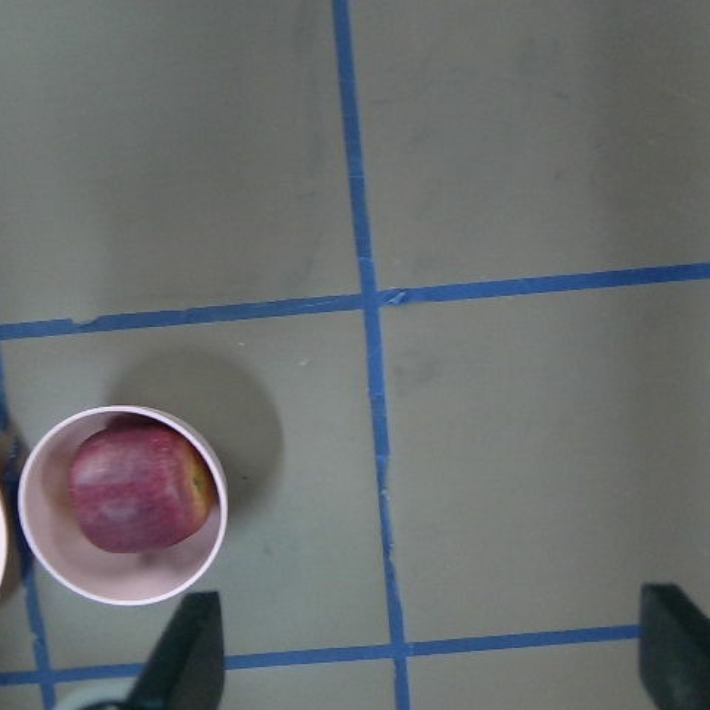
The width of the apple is 8 cm.
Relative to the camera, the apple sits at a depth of 39 cm.
